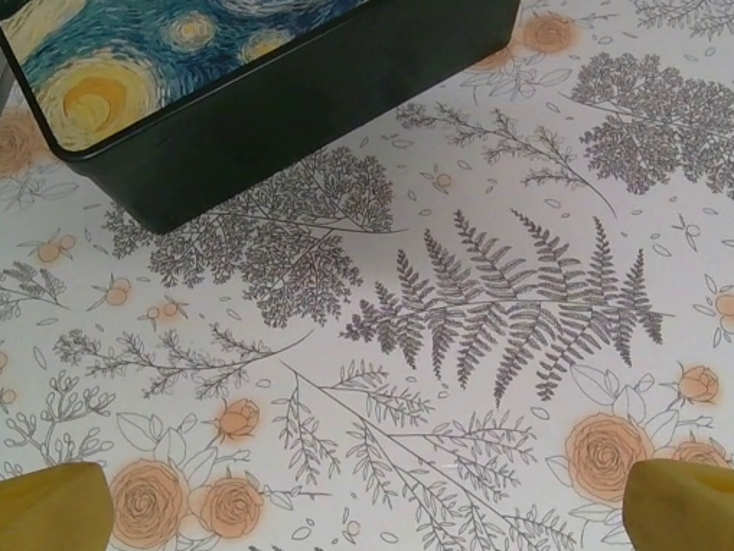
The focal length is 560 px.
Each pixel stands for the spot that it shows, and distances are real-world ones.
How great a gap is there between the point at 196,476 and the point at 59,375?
89 mm

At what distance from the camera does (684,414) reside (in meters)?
0.261

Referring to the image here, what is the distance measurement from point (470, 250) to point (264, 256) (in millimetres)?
108

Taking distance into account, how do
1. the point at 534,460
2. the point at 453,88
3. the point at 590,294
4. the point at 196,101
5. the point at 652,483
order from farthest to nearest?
the point at 453,88 → the point at 590,294 → the point at 534,460 → the point at 196,101 → the point at 652,483

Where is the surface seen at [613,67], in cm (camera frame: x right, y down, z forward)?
(14.3, -12.1, 32.2)

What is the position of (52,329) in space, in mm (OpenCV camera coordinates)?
(-163, 28, 291)

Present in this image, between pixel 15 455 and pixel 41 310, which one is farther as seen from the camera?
pixel 41 310

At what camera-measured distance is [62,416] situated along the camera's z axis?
27.7 cm

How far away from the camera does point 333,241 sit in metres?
0.298

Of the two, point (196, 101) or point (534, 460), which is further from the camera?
point (534, 460)

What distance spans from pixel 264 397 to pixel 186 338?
0.168 ft

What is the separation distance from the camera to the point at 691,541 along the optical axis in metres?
0.079

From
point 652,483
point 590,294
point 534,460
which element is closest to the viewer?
point 652,483

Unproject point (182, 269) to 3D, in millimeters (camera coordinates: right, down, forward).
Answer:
(-97, -3, 297)

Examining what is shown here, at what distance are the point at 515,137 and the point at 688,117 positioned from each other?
9.8 centimetres

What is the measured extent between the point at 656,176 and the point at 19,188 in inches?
13.91

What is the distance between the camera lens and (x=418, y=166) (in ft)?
1.013

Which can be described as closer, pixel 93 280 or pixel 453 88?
pixel 93 280

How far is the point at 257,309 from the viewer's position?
28.8 cm

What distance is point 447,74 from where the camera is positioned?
321 mm

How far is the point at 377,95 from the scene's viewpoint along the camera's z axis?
11.83 inches

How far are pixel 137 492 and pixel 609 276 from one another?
0.253 metres

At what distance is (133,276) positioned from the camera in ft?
0.976
